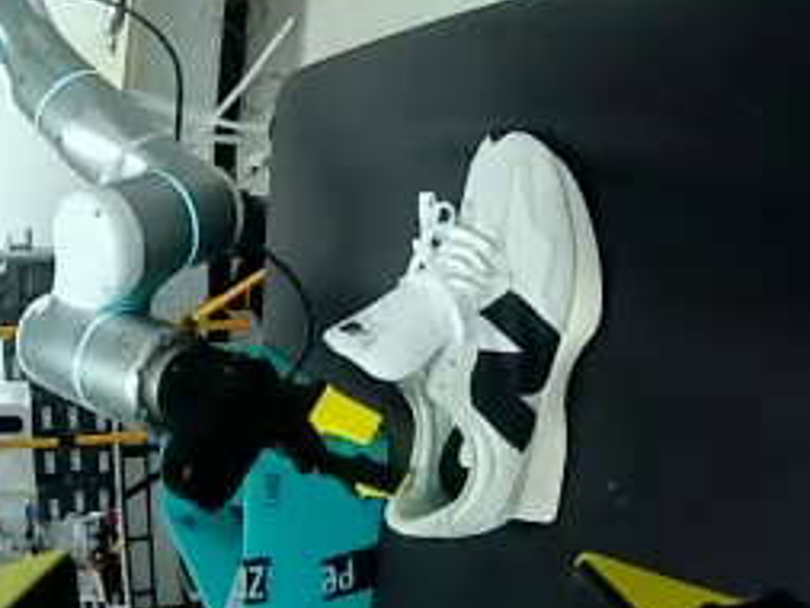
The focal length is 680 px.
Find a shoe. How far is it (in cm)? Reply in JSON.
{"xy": [481, 331], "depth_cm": 43.1}
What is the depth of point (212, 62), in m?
3.470
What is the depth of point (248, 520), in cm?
63.6
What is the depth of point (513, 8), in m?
0.484
